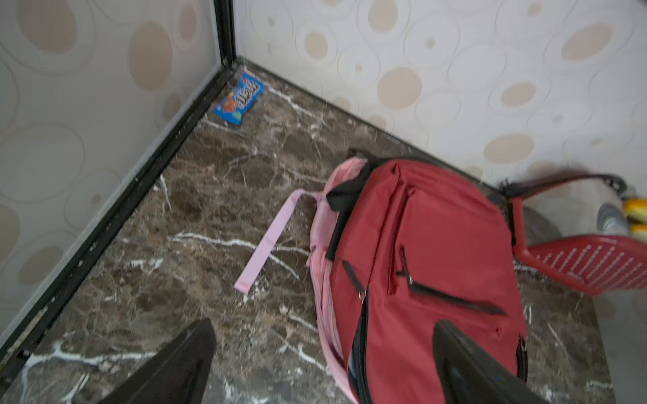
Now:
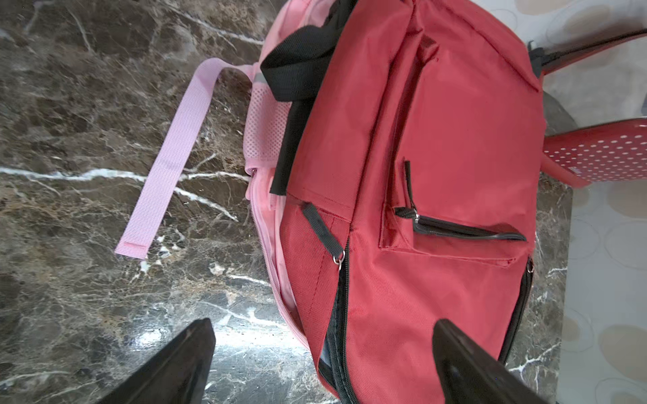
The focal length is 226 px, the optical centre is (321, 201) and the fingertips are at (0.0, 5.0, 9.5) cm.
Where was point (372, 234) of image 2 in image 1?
[382, 285]
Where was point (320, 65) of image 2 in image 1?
[355, 196]
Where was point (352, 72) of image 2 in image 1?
[370, 200]
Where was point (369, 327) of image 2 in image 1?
[382, 353]
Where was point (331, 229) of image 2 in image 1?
[358, 277]
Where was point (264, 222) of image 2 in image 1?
[317, 279]
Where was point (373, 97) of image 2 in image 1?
[381, 211]
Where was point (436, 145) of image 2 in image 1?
[422, 239]
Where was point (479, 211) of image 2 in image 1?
[462, 287]
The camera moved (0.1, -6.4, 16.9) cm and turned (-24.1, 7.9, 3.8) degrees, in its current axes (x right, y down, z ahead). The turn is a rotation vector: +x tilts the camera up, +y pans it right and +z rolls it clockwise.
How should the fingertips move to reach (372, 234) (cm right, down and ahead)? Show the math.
Same point in image 1: (382, 285)
Lens distortion: small, but non-square pixels can throw off triangulation
Estimated depth ≈ 19.9 cm
Right of the camera ≈ 4.5 cm
Down from the camera ≈ 2.7 cm
From the fingertips = (right, down, depth) − fingertips = (4.5, 2.7, 19.9) − (0.0, 5.0, 9.5) = (4.5, -2.3, 10.4) cm
If I closed now, would that point be between the fingertips? no
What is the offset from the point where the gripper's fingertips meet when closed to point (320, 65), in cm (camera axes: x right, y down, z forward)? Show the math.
Same point in image 1: (355, 196)
Lens distortion: small, but non-square pixels can throw off triangulation
Estimated depth ≈ 18.9 cm
Right of the camera ≈ 0.0 cm
Down from the camera ≈ -10.7 cm
From the fingertips = (right, down, depth) − fingertips = (0.0, -10.7, 18.9) − (0.0, 5.0, 9.5) = (0.0, -15.7, 9.4) cm
If I closed now, would that point be between the fingertips? no
